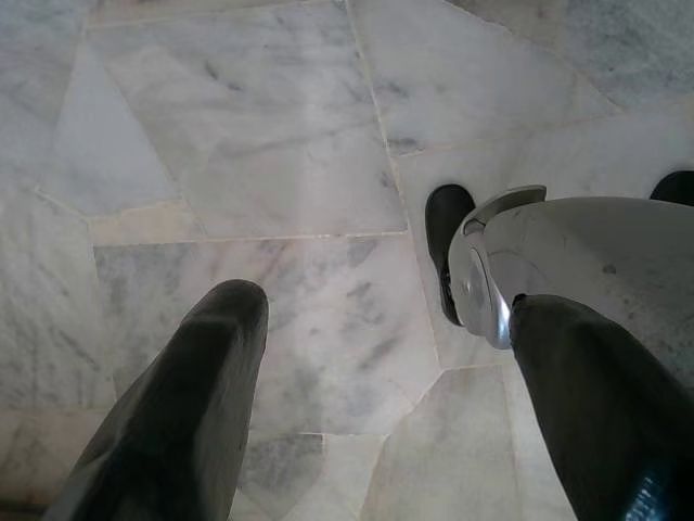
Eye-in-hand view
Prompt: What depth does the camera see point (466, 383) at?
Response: 65cm.

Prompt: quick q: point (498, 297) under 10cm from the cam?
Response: No.

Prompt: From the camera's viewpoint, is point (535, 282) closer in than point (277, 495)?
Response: Yes.

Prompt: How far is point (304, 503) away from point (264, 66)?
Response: 69cm.

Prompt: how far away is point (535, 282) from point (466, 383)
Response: 50cm.

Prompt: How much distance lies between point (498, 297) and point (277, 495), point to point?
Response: 66cm.

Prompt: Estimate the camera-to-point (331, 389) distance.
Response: 68cm.

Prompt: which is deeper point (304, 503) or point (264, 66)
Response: Point (304, 503).

